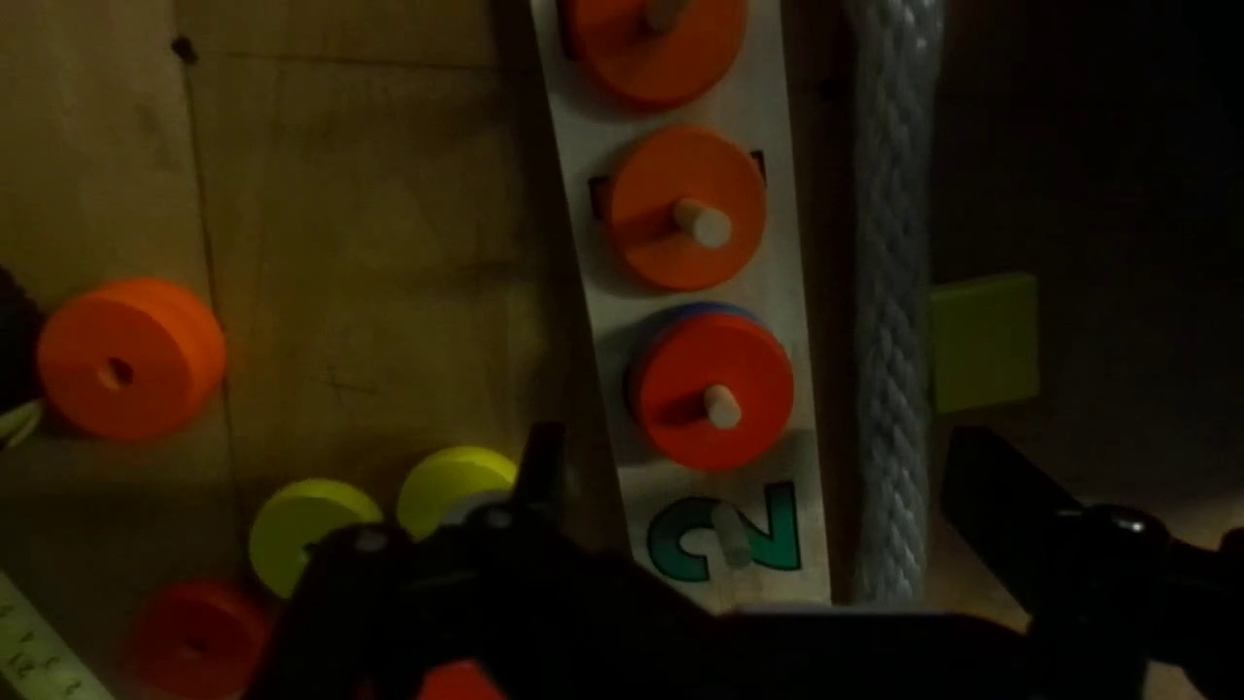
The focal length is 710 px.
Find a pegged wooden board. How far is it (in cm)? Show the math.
Pixel: (620, 303)
Edge pixels: (586, 310), (805, 291)
Apparent size = √((805 - 586)² + (310 - 291)²) = 220 px
True size ≈ 5.3 cm
Depth = focal length × true size / apparent size = 710 × 5.3 / 220 = 17.1 cm
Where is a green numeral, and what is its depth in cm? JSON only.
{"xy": [665, 544], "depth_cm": 19.6}
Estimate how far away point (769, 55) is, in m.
0.156
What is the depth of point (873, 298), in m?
0.173
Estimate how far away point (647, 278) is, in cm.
16.2
